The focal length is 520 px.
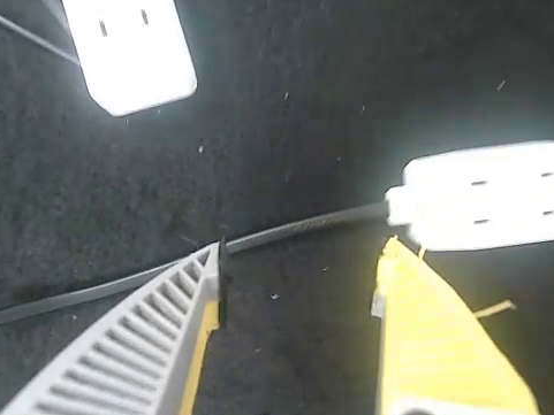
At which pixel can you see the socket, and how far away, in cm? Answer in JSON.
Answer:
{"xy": [494, 194], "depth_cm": 16.2}

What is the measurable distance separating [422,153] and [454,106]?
2.0cm

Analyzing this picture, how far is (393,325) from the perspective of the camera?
3.96 inches

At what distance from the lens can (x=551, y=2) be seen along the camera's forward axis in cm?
18.1

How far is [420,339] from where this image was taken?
9.6 cm

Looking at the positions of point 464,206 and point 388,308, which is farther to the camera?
point 464,206

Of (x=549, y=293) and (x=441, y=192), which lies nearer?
(x=441, y=192)

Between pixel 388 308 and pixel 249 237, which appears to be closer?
pixel 388 308

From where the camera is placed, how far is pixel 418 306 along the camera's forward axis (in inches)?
3.97

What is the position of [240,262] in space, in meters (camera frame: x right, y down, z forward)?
(-0.012, 0.018, 0.175)

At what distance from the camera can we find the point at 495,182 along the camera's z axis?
0.531ft

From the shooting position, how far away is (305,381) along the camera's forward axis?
0.180 m

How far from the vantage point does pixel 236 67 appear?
0.171 meters

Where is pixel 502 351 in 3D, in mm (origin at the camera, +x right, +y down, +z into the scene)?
(79, 50, 186)

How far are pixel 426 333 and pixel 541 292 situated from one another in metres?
0.111

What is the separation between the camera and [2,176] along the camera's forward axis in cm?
16.6

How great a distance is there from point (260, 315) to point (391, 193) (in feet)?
0.193

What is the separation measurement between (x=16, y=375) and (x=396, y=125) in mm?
148

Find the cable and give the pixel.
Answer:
(302, 229)
